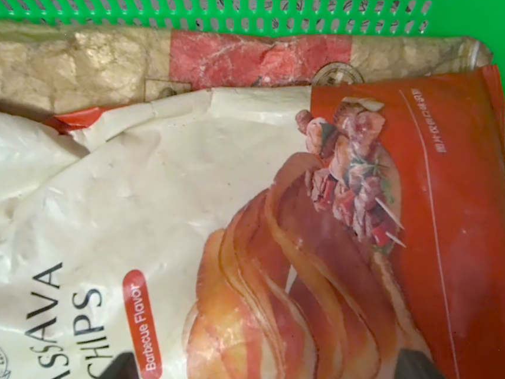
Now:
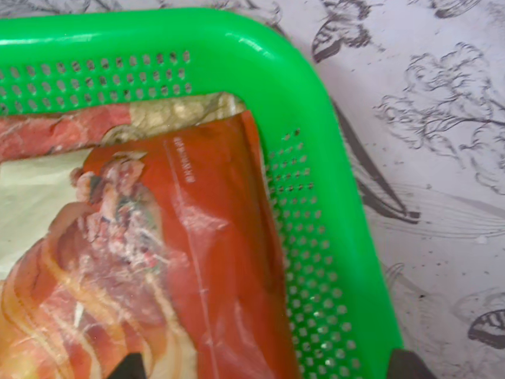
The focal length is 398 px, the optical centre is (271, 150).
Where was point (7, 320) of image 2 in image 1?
[221, 271]
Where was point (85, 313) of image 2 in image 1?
[298, 281]
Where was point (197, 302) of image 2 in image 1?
[437, 302]
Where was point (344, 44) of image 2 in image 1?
out of view
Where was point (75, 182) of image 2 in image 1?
[303, 128]
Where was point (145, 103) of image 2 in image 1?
[371, 39]
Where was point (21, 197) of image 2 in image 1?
[236, 133]
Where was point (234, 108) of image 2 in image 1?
[475, 60]
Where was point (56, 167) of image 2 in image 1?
[278, 105]
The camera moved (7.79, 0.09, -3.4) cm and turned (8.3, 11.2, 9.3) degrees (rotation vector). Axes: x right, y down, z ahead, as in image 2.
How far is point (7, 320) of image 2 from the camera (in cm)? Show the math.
In image 1: (221, 271)
Lens distortion: small, but non-square pixels can throw off triangulation
Depth by eye ~ 17.7 cm
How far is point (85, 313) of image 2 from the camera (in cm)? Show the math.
In image 1: (298, 281)
Lens distortion: small, but non-square pixels can throw off triangulation
Depth by eye ~ 18.2 cm
